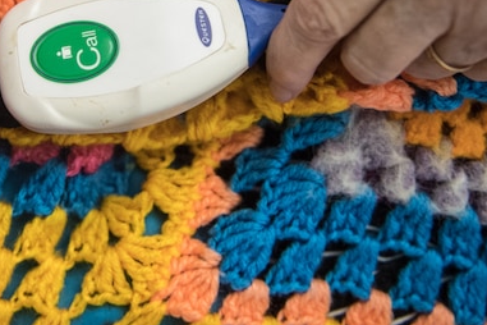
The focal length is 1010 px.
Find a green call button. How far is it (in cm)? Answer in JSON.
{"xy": [74, 51], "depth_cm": 31.6}
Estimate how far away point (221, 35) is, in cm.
31.8
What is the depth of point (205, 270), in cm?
34.5
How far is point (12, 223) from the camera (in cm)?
34.5
